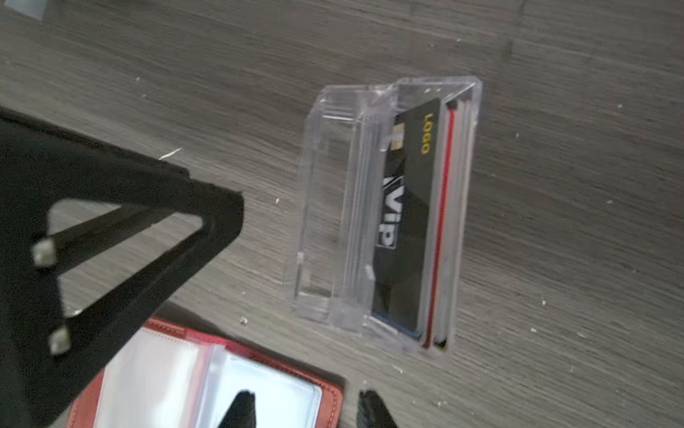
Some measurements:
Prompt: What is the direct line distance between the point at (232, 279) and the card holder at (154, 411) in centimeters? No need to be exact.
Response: 9 cm

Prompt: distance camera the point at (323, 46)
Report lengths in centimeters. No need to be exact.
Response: 21 cm

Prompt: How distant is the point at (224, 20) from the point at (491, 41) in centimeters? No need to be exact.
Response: 16 cm

